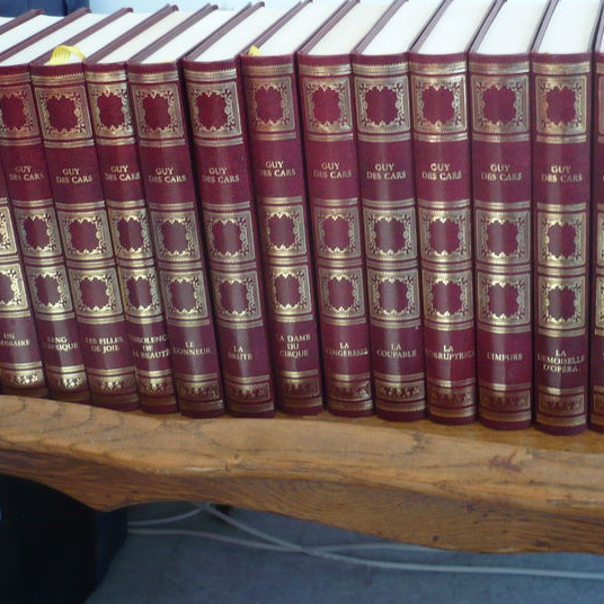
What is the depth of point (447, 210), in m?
0.631
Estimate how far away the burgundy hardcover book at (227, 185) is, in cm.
65.2
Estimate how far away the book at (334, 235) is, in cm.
64.7
